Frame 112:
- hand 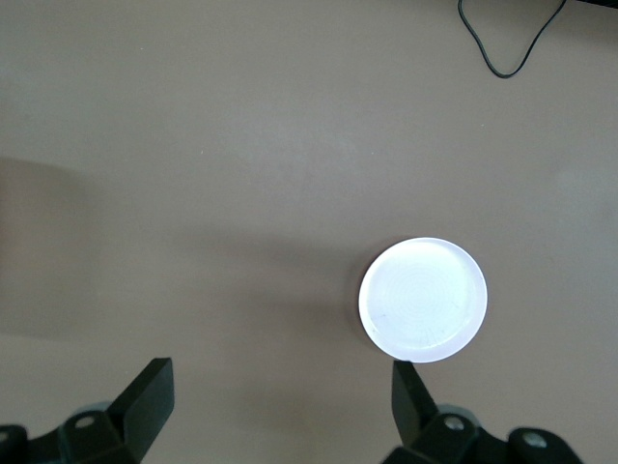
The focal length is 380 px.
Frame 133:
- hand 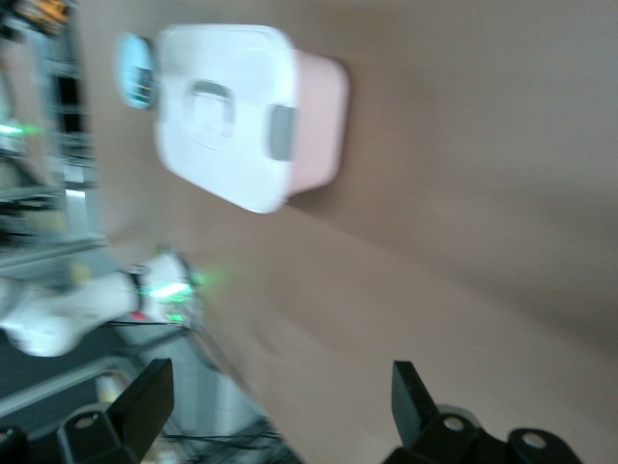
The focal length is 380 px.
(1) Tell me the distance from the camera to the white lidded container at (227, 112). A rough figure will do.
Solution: 527 mm
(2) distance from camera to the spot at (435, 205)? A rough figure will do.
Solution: 503 mm
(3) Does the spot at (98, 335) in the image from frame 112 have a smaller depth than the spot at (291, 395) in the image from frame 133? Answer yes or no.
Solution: yes
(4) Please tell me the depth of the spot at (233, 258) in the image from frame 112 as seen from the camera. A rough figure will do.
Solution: 545 mm
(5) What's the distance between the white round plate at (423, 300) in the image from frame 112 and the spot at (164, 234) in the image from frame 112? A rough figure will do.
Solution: 390 mm
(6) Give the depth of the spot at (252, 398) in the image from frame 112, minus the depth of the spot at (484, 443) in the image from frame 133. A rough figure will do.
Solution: 467 mm
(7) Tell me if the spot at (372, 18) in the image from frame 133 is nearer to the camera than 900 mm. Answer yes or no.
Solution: yes
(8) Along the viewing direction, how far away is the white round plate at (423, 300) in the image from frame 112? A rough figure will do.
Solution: 549 mm
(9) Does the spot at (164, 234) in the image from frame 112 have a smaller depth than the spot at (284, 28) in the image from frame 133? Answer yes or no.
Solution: yes
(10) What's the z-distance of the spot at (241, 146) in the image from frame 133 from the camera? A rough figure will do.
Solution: 521 mm
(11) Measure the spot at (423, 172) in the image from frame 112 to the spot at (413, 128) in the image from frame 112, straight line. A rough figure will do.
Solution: 64 mm
